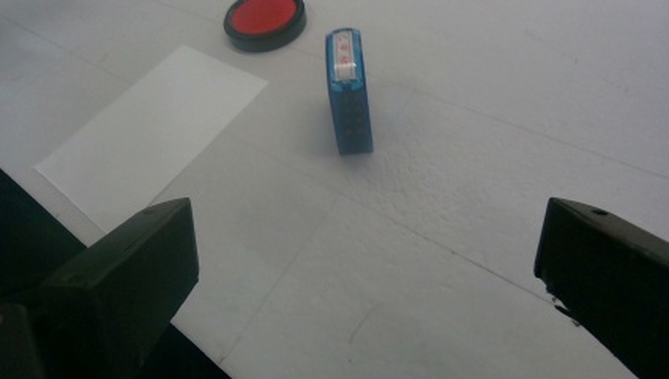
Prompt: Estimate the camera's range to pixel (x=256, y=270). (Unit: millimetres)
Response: 186

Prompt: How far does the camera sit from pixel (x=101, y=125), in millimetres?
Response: 262

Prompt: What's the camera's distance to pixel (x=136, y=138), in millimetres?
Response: 249

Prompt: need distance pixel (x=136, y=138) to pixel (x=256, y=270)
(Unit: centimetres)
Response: 14.5

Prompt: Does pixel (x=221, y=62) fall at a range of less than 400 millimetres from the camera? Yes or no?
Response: Yes.

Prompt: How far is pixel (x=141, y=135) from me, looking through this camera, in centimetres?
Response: 25.0

